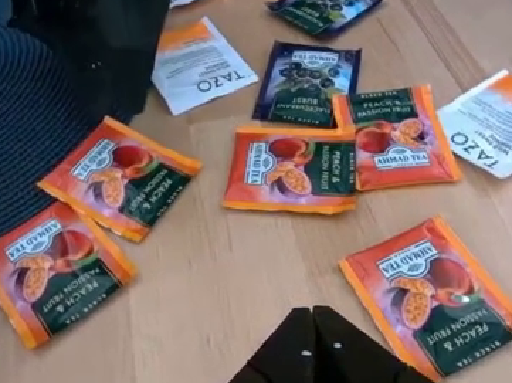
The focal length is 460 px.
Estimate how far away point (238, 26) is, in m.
0.359
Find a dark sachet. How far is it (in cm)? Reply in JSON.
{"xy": [311, 73], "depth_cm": 32.0}
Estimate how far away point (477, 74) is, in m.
0.318
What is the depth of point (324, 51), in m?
0.331
